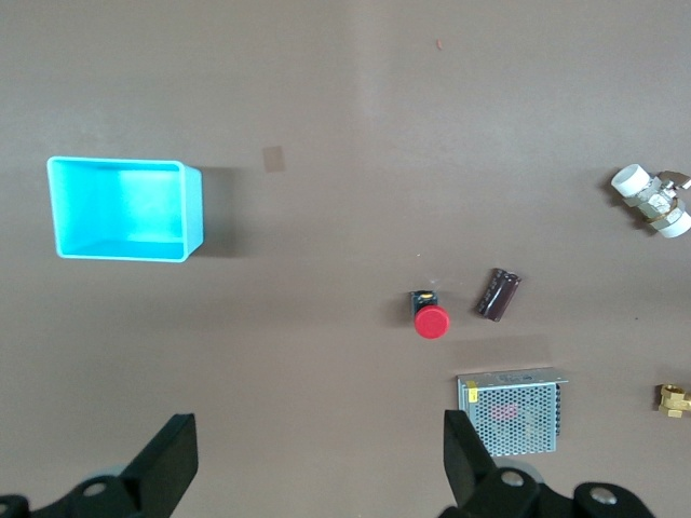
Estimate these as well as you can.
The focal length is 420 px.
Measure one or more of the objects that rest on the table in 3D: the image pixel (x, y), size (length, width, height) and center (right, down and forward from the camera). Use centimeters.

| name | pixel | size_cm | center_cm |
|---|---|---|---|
| blue plastic bin | [103, 208] | [14.8, 11.0, 6.7] | [-24.0, -5.7, 48.2] |

